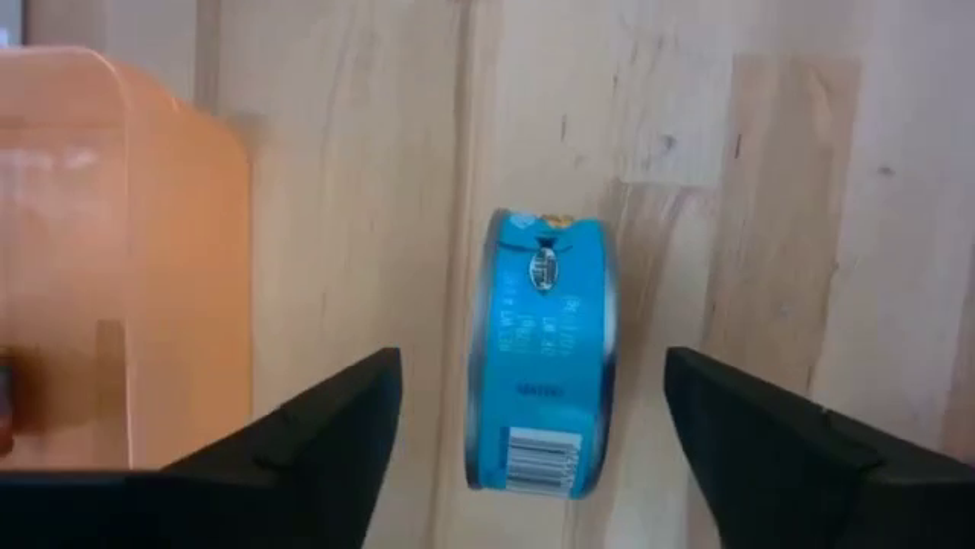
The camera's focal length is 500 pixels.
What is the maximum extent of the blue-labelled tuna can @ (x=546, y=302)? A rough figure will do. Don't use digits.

seventy millimetres

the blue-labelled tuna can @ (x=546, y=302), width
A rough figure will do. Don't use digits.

thirty-three millimetres

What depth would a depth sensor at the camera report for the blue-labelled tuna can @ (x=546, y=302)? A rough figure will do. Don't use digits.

one hundred fifteen millimetres

